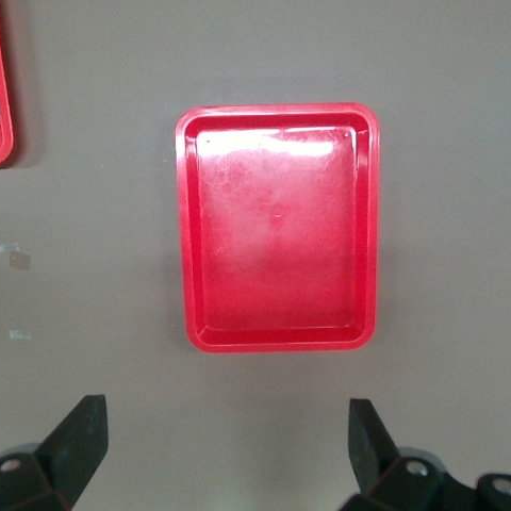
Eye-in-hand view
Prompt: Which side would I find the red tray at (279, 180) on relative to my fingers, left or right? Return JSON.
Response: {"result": "right"}

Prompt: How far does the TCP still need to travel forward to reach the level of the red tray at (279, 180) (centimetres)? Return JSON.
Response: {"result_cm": 42.1}

